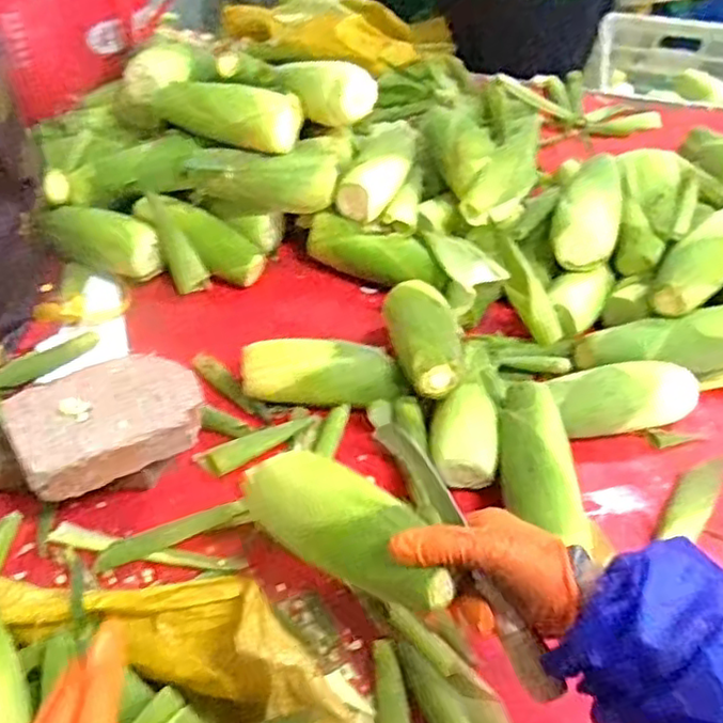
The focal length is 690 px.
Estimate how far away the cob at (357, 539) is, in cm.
51.2
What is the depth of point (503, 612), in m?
0.458
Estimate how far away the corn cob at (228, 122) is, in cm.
86.5
